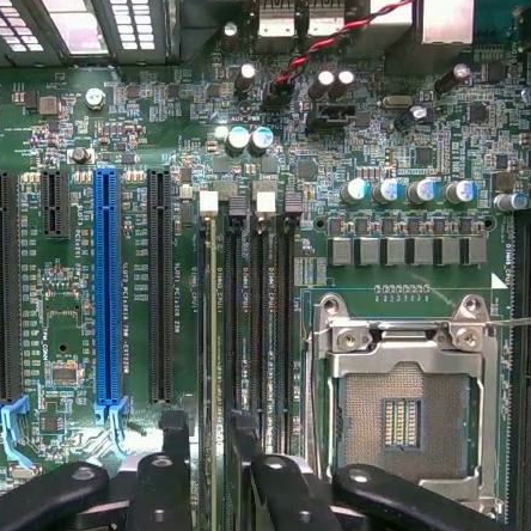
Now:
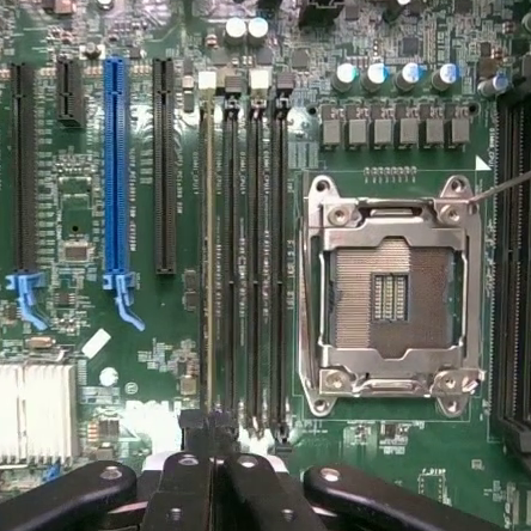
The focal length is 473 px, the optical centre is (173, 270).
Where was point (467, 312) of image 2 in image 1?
[482, 441]
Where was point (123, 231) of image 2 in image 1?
[116, 354]
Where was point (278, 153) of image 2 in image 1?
[284, 272]
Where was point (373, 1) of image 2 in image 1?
[385, 108]
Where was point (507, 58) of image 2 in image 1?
[524, 170]
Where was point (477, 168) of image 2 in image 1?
[493, 286]
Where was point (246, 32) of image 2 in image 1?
[250, 142]
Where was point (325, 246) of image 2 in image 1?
[335, 373]
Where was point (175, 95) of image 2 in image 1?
[172, 206]
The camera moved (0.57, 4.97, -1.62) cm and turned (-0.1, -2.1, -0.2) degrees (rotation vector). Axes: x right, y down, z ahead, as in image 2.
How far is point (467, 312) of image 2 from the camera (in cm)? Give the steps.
In image 1: (482, 441)
Lens distortion: small
Without the rotation = (482, 441) rotated by (0.1, 2.1, 0.2) degrees = (507, 445)
Disparity in y = 445 - 312 = 133 px
Pixels from centre = 445 - 270 = 175 px
Depth = (focal length × move down - pixels from centre × move ahead) / disparity = (473 × 4.97 - 175 × (-1.62)) / 133 = (2350.81 - (-283.5)) / 133 = 2634.31 / 133 = 19.8 cm
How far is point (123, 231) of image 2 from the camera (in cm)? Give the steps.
In image 1: (116, 354)
Lens distortion: small
Without the rotation = (116, 354) rotated by (0.1, 2.1, 0.2) degrees = (133, 353)
Disparity in y = 353 - 231 = 122 px
Pixels from centre = 353 - 270 = 83 px
Depth = (focal length × move down - pixels from centre × move ahead) / disparity = (473 × 4.97 - 83 × (-1.62)) / 122 = (2350.81 - (-134.46)) / 122 = 2485.27 / 122 = 20.4 cm
